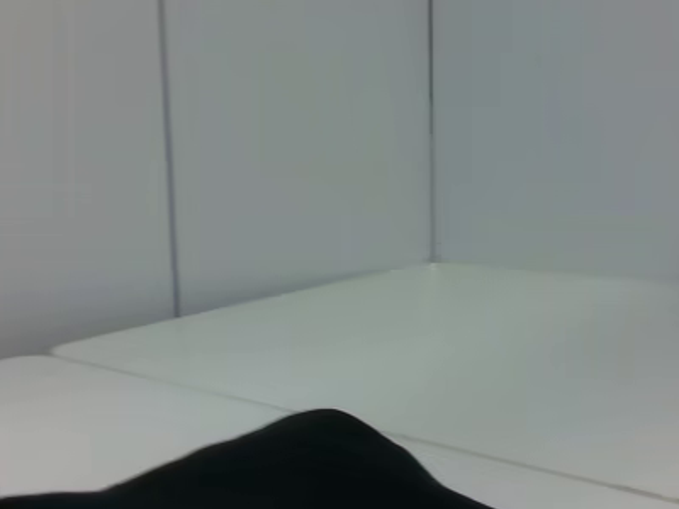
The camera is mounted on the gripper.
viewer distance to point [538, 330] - 35.5 in.
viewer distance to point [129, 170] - 39.7 in.
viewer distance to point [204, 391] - 29.5 in.
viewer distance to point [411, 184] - 49.2 in.
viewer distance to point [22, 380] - 31.5 in.
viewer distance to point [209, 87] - 41.5 in.
